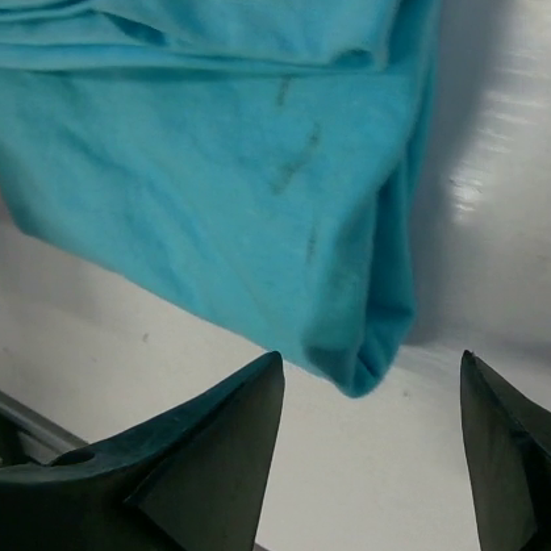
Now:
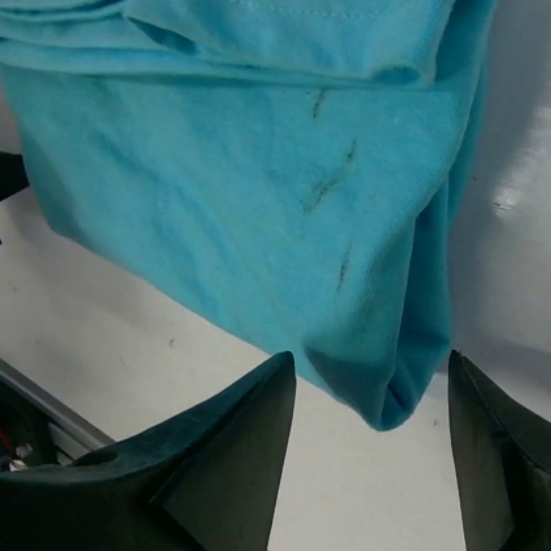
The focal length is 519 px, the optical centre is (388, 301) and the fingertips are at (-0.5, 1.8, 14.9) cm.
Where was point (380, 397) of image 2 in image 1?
[351, 365]
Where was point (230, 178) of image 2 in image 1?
[201, 166]
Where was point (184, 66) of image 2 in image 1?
[154, 59]
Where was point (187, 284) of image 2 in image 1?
[162, 275]
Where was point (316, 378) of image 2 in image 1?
[289, 352]
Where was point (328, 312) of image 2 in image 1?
[298, 284]
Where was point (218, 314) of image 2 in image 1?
[193, 302]
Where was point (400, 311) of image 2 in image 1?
[366, 280]
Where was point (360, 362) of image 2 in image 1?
[331, 332]
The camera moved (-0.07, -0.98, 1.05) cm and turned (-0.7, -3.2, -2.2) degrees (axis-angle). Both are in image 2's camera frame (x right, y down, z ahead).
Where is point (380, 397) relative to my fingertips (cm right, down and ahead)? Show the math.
Match in image 1: (351, 365)
Lens distortion: small
Corrected for the turn = (351, 365) rotated by (0.7, 3.2, 2.2) degrees = (378, 358)
Parallax in y = 358 − 397 = -39 px
Pixels from centre = 358 − 301 = 57 px
Depth = (focal length × move down − pixels from centre × move ahead) / parallax = (519 × (-0.98) − 57 × 1.05) / (-39) = (-508.62 − 59.85) / (-39) = -568.47 / (-39) = 14.6 cm
Right of the camera = (x − centre x) × depth / focal length = (380 − 388) × 14.6 / 519 = -0.2 cm
Down from the camera = (y − centre y) × depth / focal length = (397 − 301) × 14.6 / 519 = 2.7 cm
From the fingertips = (right, down, depth) − fingertips = (-0.2, 2.7, 14.6) − (-0.5, 1.8, 14.9) = (0.3, 0.9, -0.3) cm
Would closing now pinch that exact spot? yes
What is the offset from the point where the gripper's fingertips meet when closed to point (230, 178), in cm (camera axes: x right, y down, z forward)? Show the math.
Match in image 1: (201, 166)
Lens distortion: small
Corrected for the turn = (201, 166) rotated by (0.7, 3.2, 2.2) degrees = (238, 155)
Parallax in y = 155 − 178 = -23 px
Pixels from centre = 155 − 301 = -146 px
Depth = (focal length × move down − pixels from centre × move ahead) / parallax = (519 × (-0.98) − (-146) × 1.05) / (-23) = (-508.62 − (-153.3)) / (-23) = -355.32 / (-23) = 15.4 cm
Right of the camera = (x − centre x) × depth / focal length = (230 − 388) × 15.4 / 519 = -4.7 cm
Down from the camera = (y − centre y) × depth / focal length = (178 − 301) × 15.4 / 519 = -3.6 cm
From the fingertips = (right, down, depth) − fingertips = (-4.7, -3.6, 15.4) − (-0.5, 1.8, 14.9) = (-4.2, -5.4, 0.5) cm
Would closing now pinch that exact spot? no
